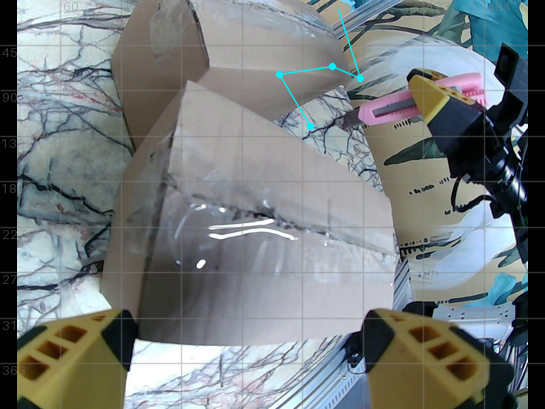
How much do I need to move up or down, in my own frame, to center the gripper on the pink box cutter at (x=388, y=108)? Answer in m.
0.058 meters up.
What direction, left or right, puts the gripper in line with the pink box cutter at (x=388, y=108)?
Right.
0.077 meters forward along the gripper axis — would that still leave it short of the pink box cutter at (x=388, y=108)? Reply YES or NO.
YES.
